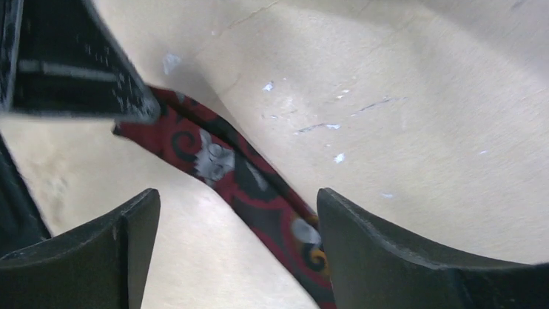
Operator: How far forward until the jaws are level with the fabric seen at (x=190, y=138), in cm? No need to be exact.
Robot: 7
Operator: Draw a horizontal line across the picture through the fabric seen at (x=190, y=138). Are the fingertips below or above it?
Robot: below
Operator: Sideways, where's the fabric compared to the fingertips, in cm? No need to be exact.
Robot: left 3
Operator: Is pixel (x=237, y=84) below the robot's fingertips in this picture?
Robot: no
